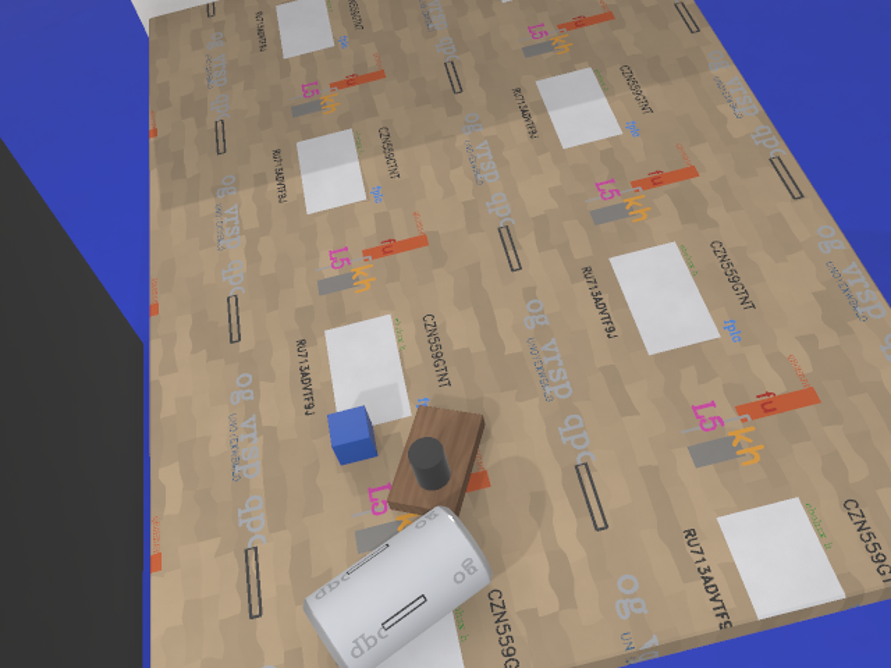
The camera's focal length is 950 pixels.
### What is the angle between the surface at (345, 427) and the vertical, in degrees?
90

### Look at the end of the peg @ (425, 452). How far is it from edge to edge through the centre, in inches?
1.1

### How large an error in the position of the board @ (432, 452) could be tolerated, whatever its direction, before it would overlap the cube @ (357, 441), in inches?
1.0

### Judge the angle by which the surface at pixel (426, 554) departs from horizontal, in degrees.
9

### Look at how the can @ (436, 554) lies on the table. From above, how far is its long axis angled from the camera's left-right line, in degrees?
34

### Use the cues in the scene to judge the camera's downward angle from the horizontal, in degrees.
52

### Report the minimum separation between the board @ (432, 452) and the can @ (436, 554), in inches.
0.4

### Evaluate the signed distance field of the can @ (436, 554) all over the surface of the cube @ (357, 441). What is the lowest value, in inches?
3.5

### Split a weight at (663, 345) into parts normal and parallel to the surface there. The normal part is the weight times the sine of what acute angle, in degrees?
90

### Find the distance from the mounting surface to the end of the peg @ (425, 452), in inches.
1.4

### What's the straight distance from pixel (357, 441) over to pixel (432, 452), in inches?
2.9

